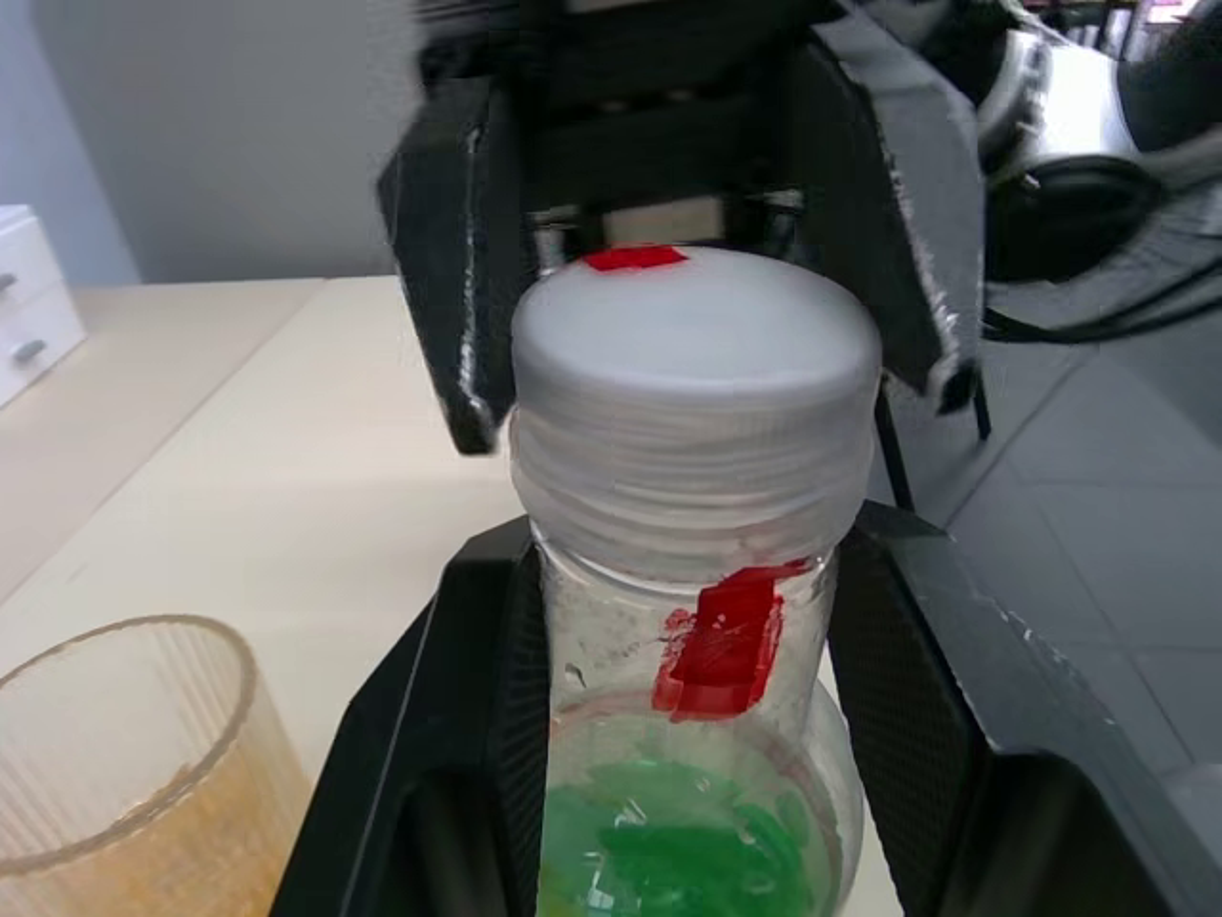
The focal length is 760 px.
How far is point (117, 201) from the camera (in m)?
0.804
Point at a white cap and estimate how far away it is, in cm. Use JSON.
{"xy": [694, 438], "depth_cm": 6.0}
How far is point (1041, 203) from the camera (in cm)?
24.7
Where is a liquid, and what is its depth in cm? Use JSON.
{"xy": [652, 839], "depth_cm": 9.4}
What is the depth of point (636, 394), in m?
0.063
